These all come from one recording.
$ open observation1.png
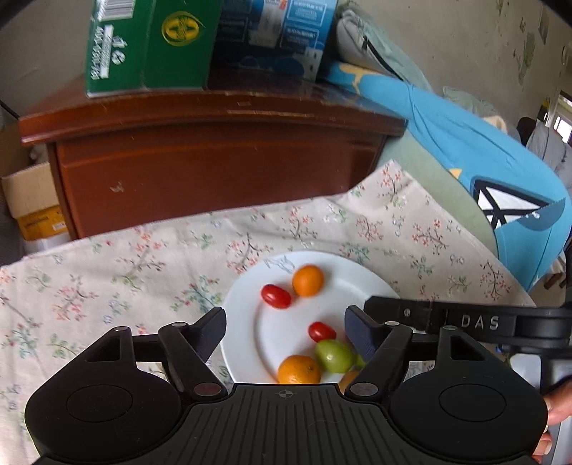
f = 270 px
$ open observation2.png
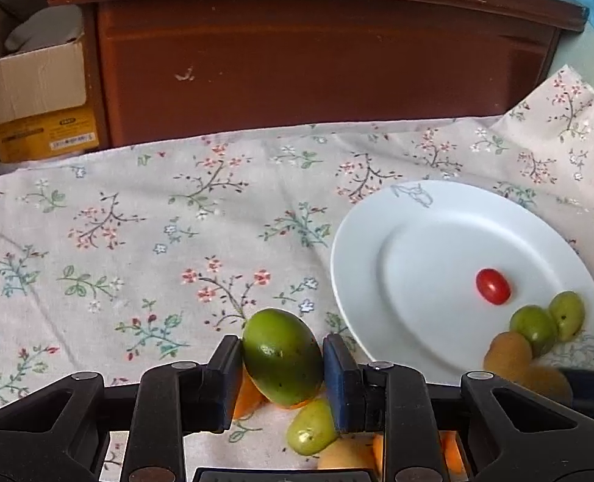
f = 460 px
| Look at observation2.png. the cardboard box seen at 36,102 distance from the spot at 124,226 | 22.5 centimeters |
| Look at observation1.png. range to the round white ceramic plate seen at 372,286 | 29.7 centimeters |
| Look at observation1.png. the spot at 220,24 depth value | 34.7 centimeters |
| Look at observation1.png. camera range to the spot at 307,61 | 41.0 centimeters |
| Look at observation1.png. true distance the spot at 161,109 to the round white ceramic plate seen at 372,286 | 28.5 centimeters |
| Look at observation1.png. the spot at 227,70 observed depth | 35.9 centimeters |
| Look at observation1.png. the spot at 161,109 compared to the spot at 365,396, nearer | The spot at 365,396 |
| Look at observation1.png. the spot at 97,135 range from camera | 18.3 centimeters |
